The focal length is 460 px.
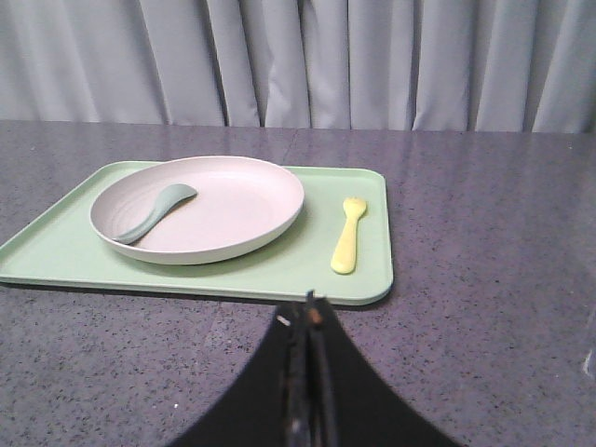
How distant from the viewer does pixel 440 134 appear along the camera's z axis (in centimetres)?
75.2

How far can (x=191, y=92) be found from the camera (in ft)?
2.615

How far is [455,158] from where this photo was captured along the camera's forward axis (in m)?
0.658

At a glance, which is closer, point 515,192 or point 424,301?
point 424,301

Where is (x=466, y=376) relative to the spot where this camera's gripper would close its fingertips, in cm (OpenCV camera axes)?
(11.4, 8.0, 19.9)

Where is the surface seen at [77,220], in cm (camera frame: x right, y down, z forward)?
(-24.4, 0.8, 51.9)

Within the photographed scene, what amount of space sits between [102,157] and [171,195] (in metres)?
0.227

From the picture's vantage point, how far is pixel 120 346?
34.7cm

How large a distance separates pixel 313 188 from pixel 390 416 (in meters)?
0.512

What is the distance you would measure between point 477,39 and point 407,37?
104mm

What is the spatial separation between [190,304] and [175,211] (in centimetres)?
16.1

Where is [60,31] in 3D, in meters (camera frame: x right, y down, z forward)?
(-0.397, -0.308, 0.785)

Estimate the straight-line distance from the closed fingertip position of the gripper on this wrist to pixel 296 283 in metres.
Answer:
0.292

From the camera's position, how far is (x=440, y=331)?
13.94 inches

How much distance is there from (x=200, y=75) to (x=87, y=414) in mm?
605

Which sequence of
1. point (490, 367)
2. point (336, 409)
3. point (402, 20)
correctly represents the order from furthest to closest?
1. point (402, 20)
2. point (490, 367)
3. point (336, 409)

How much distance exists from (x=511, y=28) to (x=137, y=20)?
581 mm

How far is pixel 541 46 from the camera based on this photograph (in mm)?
686

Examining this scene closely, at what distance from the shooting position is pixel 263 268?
42.8 centimetres

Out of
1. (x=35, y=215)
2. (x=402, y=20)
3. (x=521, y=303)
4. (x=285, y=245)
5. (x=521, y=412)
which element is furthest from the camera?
(x=402, y=20)

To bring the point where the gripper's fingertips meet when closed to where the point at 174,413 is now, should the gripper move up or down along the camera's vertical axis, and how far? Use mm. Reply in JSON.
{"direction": "down", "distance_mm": 96}

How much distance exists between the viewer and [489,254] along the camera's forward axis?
0.442 m

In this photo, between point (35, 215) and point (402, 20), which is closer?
point (35, 215)

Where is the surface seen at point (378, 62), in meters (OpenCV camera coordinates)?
(0.133, -0.239, 0.736)

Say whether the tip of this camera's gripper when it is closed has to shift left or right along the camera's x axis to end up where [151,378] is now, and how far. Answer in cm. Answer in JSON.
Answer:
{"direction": "left", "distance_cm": 10.3}

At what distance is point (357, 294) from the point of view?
38.9 cm
